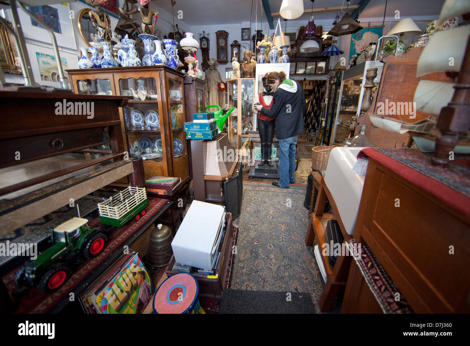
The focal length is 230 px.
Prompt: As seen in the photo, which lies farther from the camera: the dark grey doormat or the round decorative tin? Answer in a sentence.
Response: The dark grey doormat is further away.

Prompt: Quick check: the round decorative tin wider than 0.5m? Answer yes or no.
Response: no

